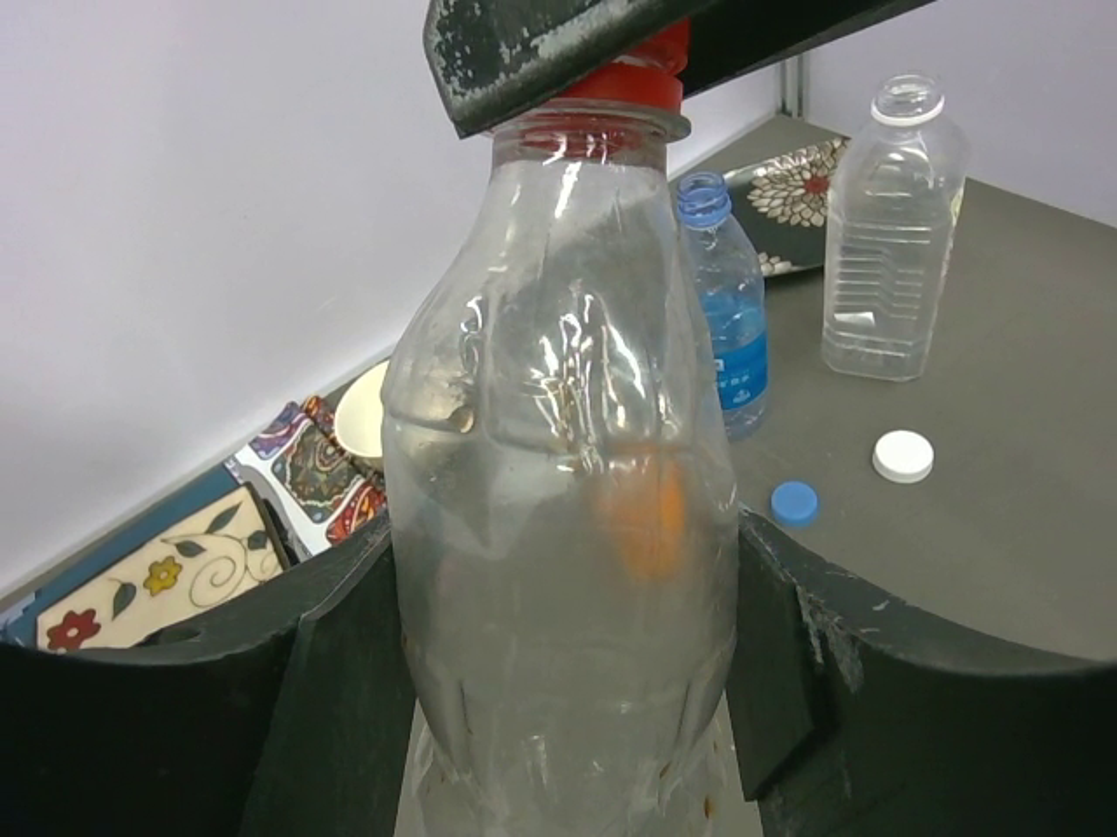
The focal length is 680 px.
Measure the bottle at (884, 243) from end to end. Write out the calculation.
Actual size ≈ 22.3 cm
Endpoints: (857, 373), (921, 75)
Apparent size = √((921 − 857)² + (373 − 75)²) = 305 px
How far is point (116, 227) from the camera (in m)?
0.562
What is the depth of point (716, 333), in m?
0.467
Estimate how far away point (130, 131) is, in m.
0.533
